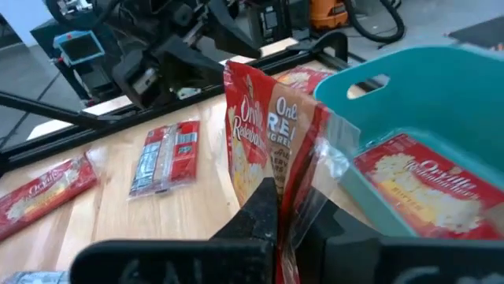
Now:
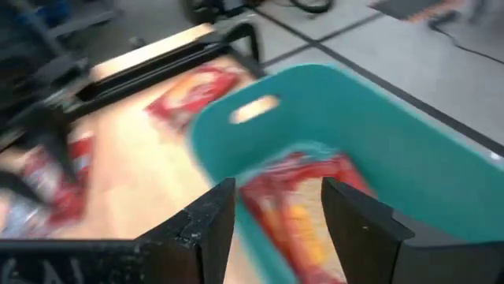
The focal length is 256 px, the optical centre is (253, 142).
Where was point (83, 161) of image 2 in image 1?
[195, 135]
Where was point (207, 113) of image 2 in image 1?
[328, 82]
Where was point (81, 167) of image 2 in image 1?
[194, 139]
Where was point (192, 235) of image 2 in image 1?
on the gripper
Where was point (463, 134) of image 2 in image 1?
out of view
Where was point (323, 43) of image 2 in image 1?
hidden
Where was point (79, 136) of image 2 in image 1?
[189, 119]
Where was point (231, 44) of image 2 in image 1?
[323, 50]
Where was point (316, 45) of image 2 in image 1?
hidden
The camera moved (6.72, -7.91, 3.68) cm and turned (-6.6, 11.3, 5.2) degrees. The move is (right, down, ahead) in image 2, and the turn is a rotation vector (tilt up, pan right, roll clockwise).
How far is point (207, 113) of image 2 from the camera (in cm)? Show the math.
Same point in image 1: (328, 82)
Lens distortion: small
With the camera's turn undone = (328, 82) rotated by (6.6, -11.3, -5.2) degrees = (270, 48)
Parallax in y = 48 - 113 = -65 px
Pixels from centre = 48 - 142 = -94 px
Depth = (focal length * move down - pixels from centre * move ahead) / parallax = (256 * (-7.91) - (-94) * 3.68) / (-65) = (-2024.96 - (-345.92)) / (-65) = -1679.04 / (-65) = 25.8 cm
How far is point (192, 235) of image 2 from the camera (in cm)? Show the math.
Same point in image 1: it moves with the camera, so can't triangulate
Depth ~ 5.9 cm
